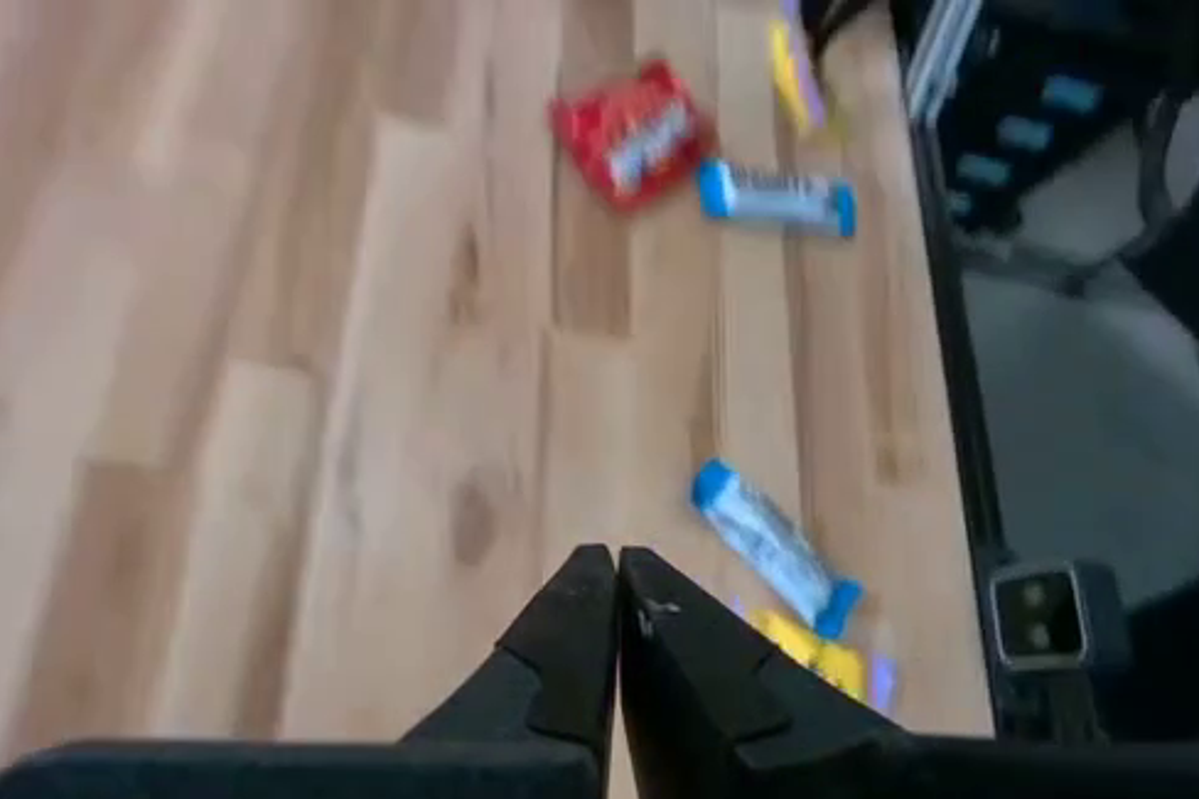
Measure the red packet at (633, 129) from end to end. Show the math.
Actual span ~ 6.5 cm
Endpoints: (610, 85), (665, 189)
Span in pixels = sqrt((665 - 610)**2 + (189 - 85)**2) = 118 px
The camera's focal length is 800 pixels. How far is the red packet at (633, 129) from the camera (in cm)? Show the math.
Depth = focal length * actual span / span in pixels = 800 * 6.5 / 118 = 44.1 cm
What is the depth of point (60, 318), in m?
0.317
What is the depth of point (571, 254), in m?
0.394
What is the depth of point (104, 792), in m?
0.034
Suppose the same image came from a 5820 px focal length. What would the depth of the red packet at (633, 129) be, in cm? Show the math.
Depth = focal length * actual span / span in pixels = 5820 * 6.5 / 118 = 320.6 cm
